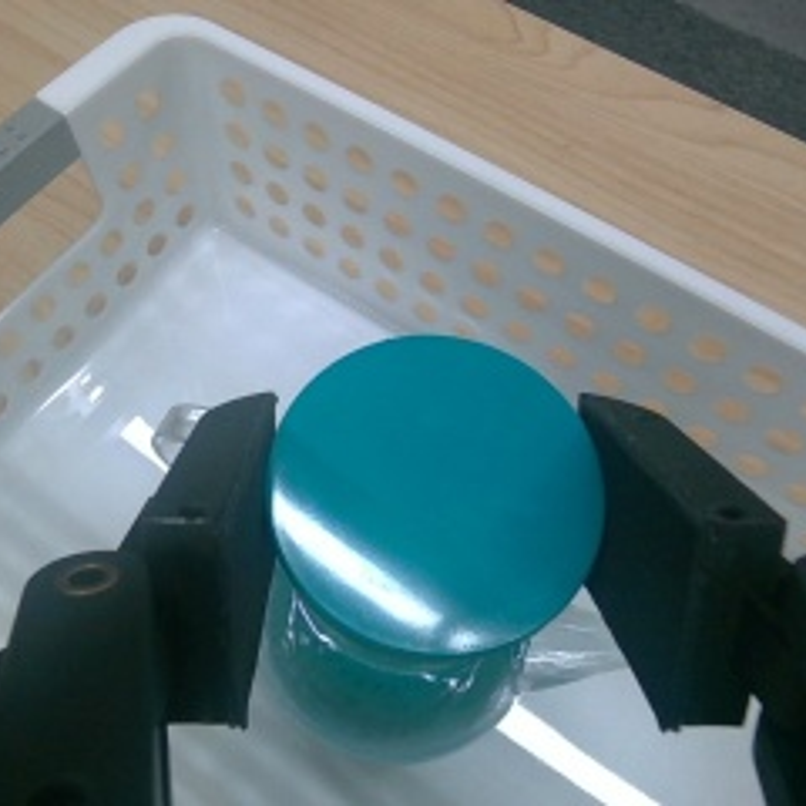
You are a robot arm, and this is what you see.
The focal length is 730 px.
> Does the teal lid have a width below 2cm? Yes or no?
no
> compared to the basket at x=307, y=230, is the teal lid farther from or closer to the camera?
closer
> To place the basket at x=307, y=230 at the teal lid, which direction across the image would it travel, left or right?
right
